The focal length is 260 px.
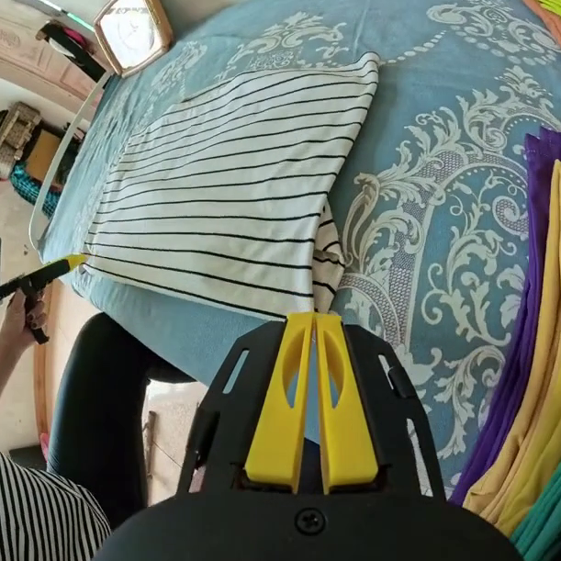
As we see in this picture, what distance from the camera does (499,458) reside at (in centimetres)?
10.7

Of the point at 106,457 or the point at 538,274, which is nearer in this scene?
the point at 538,274

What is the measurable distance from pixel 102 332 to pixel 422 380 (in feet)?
1.686

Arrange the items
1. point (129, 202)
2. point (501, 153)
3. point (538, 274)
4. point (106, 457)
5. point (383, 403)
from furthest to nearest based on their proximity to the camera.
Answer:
1. point (129, 202)
2. point (106, 457)
3. point (501, 153)
4. point (538, 274)
5. point (383, 403)

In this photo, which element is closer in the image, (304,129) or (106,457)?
(304,129)

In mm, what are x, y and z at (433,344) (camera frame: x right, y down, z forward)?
(121, 48, 176)

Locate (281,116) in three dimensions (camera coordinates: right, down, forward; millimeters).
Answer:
(-4, -213, 305)

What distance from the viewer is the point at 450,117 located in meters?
0.213

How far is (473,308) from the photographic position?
0.169 metres

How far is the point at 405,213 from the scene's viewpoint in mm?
216

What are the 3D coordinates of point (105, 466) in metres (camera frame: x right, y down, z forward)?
(-0.330, 0.309, 0.324)

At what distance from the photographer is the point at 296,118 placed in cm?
29.2

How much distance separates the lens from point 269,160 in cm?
29.4

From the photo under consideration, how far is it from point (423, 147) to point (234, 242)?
0.221 meters

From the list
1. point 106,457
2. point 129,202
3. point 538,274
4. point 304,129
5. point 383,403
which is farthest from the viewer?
point 129,202

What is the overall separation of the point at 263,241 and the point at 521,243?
242mm

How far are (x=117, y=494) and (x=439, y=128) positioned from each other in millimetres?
713

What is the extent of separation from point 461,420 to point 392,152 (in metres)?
0.257

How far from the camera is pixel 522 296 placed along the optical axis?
0.147 meters

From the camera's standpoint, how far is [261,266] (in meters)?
0.257

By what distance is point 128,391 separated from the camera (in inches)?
16.34

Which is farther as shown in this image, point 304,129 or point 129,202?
point 129,202

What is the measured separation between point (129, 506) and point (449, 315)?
0.581m
